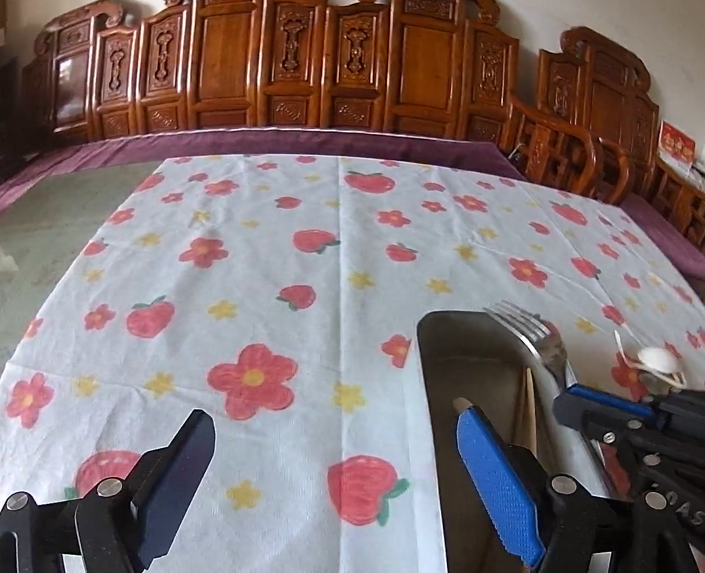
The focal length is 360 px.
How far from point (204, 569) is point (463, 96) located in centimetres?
137.8

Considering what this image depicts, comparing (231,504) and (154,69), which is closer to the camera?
(231,504)

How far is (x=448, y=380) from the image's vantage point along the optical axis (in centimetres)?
27.5

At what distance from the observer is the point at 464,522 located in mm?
188

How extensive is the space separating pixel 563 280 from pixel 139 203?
1.980ft

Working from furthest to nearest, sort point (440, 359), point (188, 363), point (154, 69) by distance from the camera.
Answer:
point (154, 69) > point (440, 359) > point (188, 363)

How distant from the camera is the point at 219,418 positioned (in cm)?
23.2

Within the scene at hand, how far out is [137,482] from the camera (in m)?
0.067

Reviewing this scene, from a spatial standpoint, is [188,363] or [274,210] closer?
[188,363]

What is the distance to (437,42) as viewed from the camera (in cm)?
103.7

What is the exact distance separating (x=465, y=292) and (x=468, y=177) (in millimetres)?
347

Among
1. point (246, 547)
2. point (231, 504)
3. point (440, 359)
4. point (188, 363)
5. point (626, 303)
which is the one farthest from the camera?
point (626, 303)

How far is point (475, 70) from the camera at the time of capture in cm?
107.9

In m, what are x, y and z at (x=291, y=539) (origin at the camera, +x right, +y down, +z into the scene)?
(-0.035, 0.149, 0.174)

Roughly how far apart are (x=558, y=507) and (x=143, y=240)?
46.2cm

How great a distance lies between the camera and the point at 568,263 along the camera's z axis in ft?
1.457

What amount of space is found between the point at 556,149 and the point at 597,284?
642 mm

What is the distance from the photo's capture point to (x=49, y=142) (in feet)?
3.499

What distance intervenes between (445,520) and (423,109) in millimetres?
1249

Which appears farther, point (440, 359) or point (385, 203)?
point (385, 203)

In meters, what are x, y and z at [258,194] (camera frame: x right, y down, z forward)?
(-0.133, -0.133, 0.492)

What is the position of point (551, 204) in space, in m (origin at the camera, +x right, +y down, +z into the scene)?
(0.378, -0.162, 0.600)

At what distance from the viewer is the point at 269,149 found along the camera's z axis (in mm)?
952
